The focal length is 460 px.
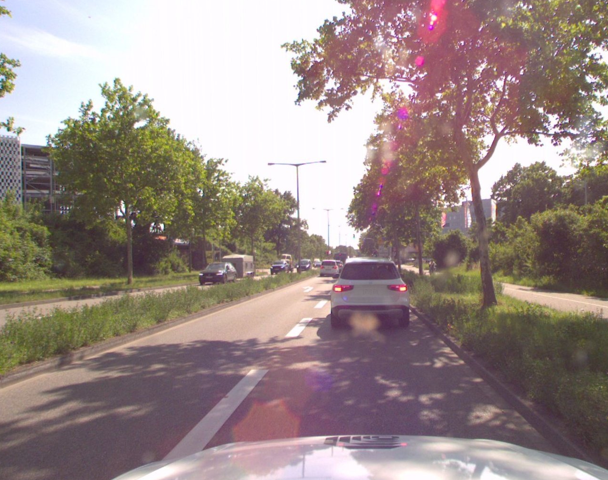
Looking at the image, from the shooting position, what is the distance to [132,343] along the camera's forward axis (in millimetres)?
9106

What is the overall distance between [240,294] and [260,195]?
144 feet

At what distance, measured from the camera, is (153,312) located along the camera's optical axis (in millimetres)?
11415

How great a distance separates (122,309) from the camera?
33.5 feet

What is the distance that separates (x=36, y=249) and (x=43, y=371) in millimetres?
38482

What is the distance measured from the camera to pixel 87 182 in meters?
28.9

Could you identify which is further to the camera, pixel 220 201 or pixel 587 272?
pixel 220 201

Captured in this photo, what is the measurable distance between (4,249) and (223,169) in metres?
18.0

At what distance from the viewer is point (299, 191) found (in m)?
41.4

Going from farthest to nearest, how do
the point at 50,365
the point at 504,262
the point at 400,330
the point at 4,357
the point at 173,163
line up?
the point at 504,262, the point at 173,163, the point at 400,330, the point at 50,365, the point at 4,357

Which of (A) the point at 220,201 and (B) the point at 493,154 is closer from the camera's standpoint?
(B) the point at 493,154

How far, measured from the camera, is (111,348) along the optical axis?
8579mm

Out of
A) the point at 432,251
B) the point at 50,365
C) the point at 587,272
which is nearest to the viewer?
the point at 50,365

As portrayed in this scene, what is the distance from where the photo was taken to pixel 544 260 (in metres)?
22.9

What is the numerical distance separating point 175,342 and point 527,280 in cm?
2289

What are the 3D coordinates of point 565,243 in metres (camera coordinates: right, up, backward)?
(13.34, -0.19, -22.08)

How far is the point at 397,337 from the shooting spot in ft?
29.7

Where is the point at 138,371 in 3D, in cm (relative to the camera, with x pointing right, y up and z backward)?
(-224, -182, -662)

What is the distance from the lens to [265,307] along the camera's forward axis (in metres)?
15.5

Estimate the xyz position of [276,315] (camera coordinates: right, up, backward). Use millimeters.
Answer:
(-714, -2124, -13000)

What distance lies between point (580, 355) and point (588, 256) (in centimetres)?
1750

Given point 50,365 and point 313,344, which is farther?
point 313,344

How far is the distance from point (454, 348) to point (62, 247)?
47270mm
